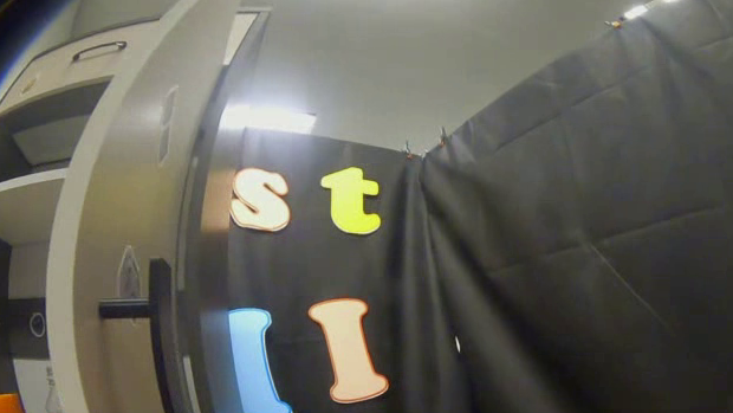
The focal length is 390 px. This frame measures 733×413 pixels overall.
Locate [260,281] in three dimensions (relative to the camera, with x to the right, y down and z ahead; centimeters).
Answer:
(-28.0, 19.5, 93.7)

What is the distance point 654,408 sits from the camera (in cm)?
43.1

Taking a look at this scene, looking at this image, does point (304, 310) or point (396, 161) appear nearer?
point (304, 310)

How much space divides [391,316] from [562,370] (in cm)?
53.5

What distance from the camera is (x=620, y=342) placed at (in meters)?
0.54

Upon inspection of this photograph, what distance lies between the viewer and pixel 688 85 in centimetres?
51.3

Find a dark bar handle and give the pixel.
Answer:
(156, 333)

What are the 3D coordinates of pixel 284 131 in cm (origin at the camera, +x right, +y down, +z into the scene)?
(-30.4, -30.3, 130.6)

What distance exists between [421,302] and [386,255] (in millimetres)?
208

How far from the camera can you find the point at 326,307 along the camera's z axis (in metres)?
0.99

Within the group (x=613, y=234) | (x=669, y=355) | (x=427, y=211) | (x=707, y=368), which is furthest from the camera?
(x=427, y=211)

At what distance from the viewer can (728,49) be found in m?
0.43

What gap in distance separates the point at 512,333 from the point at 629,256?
15.85 inches

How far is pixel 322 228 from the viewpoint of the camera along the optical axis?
3.754ft

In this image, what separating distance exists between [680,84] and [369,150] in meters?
1.10

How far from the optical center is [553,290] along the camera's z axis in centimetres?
73.1

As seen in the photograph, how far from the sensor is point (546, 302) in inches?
29.32

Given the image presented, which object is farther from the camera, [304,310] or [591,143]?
[304,310]
